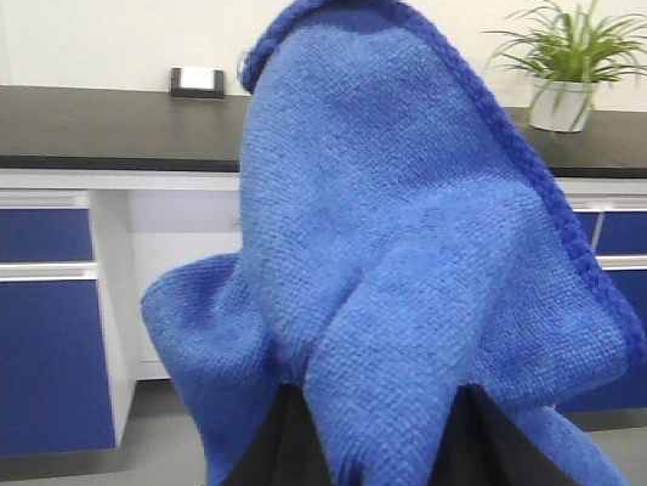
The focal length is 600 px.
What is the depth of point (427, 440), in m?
0.093
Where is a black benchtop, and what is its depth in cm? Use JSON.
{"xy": [89, 124], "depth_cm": 133.9}
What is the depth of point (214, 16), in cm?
173.8
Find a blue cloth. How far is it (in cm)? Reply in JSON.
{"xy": [403, 276], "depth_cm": 11.4}
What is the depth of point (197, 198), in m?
1.541
